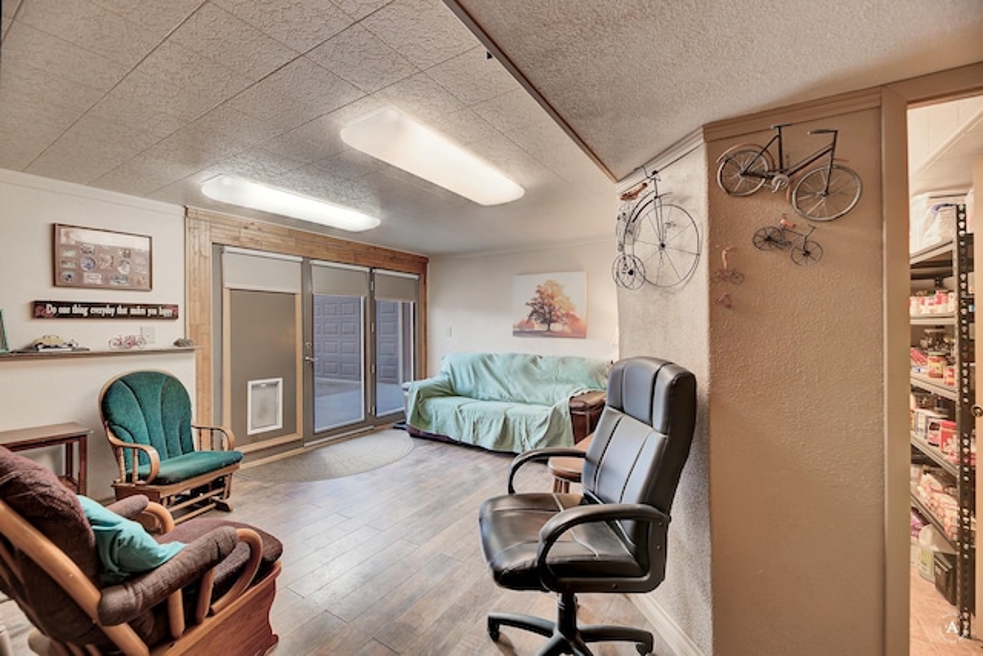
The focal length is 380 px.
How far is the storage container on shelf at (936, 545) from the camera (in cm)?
193.2
